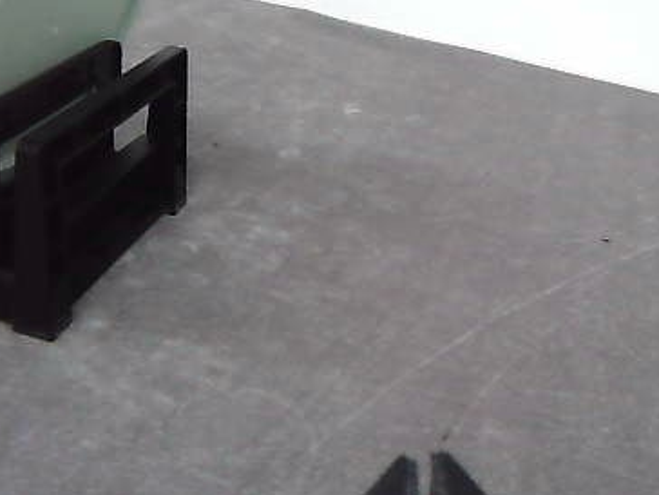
closer to camera (the spot at x=165, y=116 vs the spot at x=455, y=55): the spot at x=165, y=116
viewer distance to the spot at x=482, y=229: 436 mm
the spot at x=592, y=432 distance from viewpoint: 306 mm
